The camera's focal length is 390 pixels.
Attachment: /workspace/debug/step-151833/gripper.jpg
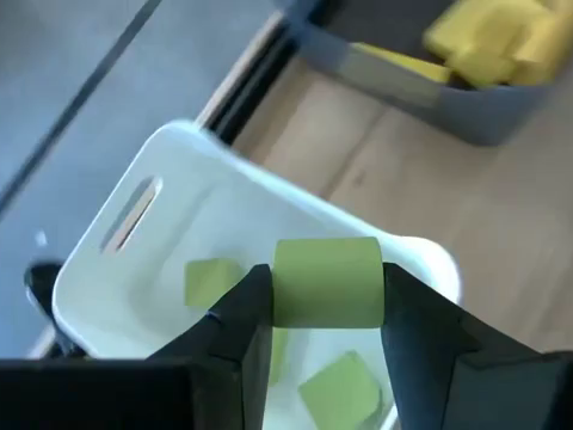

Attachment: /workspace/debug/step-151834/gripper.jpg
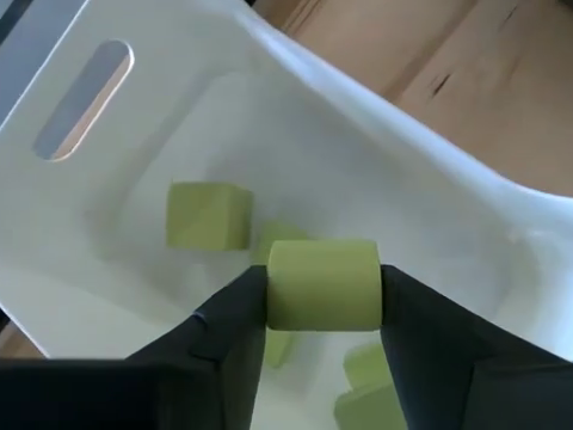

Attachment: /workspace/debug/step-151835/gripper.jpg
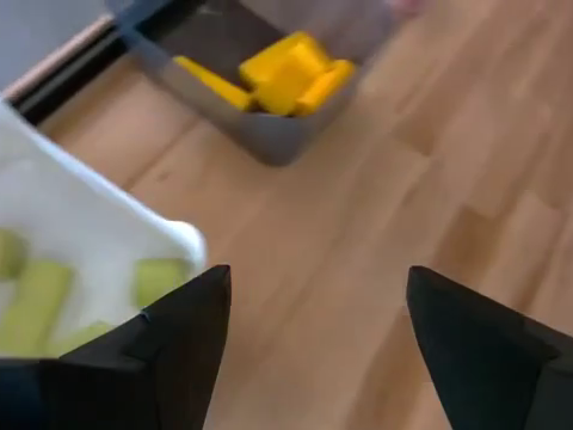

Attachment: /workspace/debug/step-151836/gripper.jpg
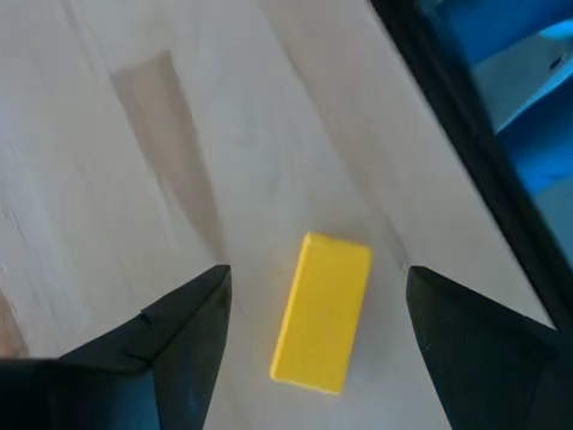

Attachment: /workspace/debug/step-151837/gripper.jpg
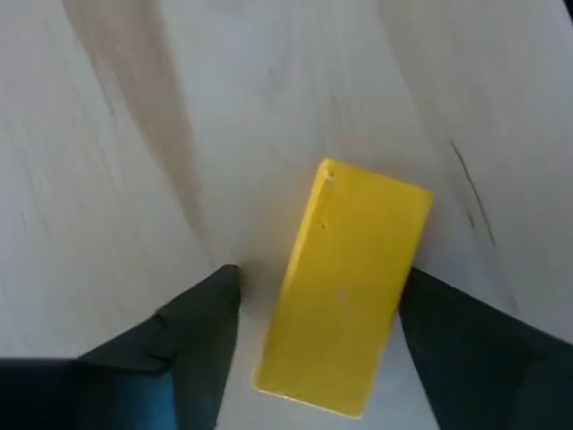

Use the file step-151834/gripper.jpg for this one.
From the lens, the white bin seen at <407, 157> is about 0.171 m away.
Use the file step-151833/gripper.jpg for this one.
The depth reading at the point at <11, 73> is 1.651 m.
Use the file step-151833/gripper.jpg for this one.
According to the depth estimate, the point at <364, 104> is 0.294 m from the camera.
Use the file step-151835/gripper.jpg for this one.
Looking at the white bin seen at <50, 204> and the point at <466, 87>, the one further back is the point at <466, 87>.
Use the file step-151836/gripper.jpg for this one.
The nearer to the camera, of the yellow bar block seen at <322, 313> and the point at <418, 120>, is the yellow bar block seen at <322, 313>.
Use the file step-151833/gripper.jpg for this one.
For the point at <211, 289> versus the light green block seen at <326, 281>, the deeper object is the point at <211, 289>.
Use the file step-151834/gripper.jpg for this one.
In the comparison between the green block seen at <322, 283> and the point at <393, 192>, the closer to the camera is the green block seen at <322, 283>.
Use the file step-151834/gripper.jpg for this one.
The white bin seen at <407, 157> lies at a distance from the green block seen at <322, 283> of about 0.099 m.
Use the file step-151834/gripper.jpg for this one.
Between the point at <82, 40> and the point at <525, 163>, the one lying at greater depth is the point at <525, 163>.
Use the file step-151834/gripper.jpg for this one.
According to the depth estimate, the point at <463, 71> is 0.180 m from the camera.
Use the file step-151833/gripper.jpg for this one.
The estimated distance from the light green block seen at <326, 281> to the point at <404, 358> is 0.025 m.
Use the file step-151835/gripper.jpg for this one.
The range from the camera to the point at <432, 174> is 0.333 m.
